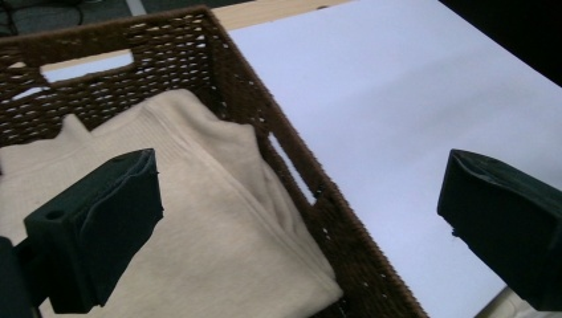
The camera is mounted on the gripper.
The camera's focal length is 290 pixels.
Input: Camera distance of the point at <40, 160>?
a: 52 centimeters
b: 26 centimeters
Output: b
Input: Give the 3D distance separating the point at <545, 23> and the point at <40, 160>.
a: 87 centimeters
b: 168 centimeters
Output: a
Input: How far does the knit ribbing at <165, 142> lie from the point of view of this shot?
a: 27 centimeters
b: 13 centimeters
c: 6 centimeters
Output: a
Input: Please give distance of the knit ribbing at <165, 142> from the point at <476, 143>.
a: 42 centimeters
b: 68 centimeters
c: 110 centimeters
d: 178 centimeters
Output: a
Input: Which has the larger distance to the camera, the point at <476, 143> or the point at <267, 199>?
a: the point at <476, 143>
b: the point at <267, 199>
Output: a
Input: Work out how far the point at <349, 296> is from the camera's viewpoint.
a: 13 centimeters
b: 7 centimeters
c: 4 centimeters
d: 24 centimeters
Output: d
Input: Tell me how far into the scene the point at <288, 300> sits, measured from the camera.
a: 62 centimeters
b: 14 centimeters
c: 23 centimeters
d: 38 centimeters
Output: c
